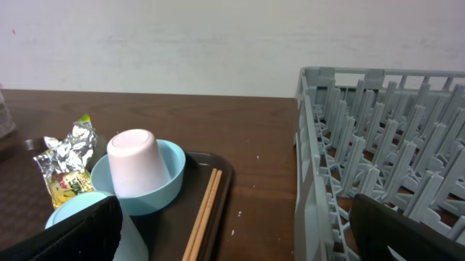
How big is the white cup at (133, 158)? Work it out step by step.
True size ≈ 8.1 cm
Endpoints: (124, 132), (145, 193)
Size in the image = √((145 − 124)² + (193 − 132)²) = 65 px
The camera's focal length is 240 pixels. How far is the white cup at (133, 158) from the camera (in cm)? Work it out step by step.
Depth = focal length × true size / size in the image = 240 × 8.1 / 65 = 29.9 cm
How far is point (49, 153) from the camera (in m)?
0.348
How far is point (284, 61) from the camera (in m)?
0.556
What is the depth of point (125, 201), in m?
0.278
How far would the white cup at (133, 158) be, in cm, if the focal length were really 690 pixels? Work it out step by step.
Depth = focal length × true size / size in the image = 690 × 8.1 / 65 = 86.0 cm
